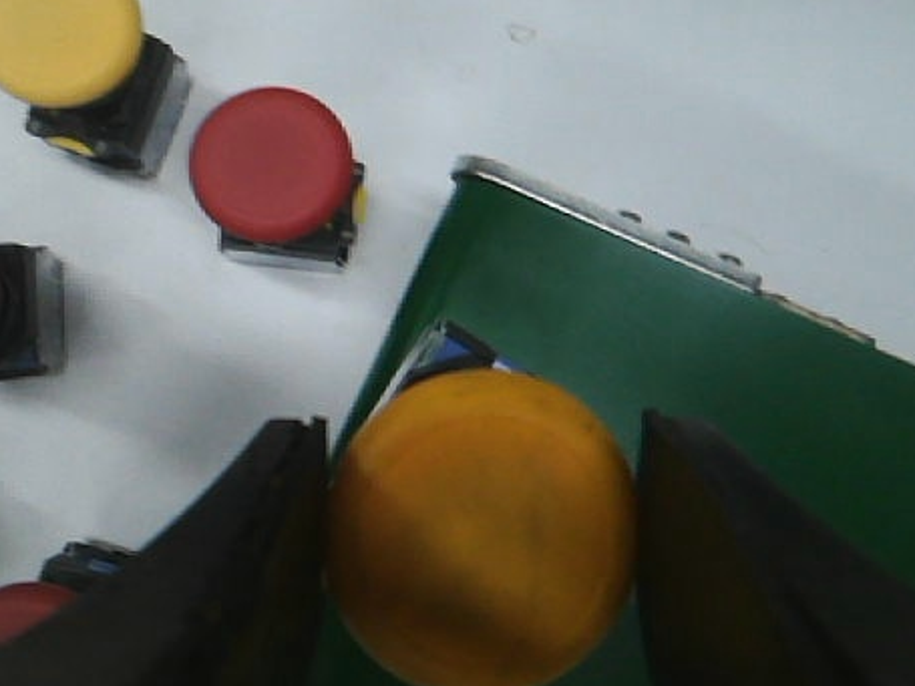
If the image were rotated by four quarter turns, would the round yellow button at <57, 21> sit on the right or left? Left
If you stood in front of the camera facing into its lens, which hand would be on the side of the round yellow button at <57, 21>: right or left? Right
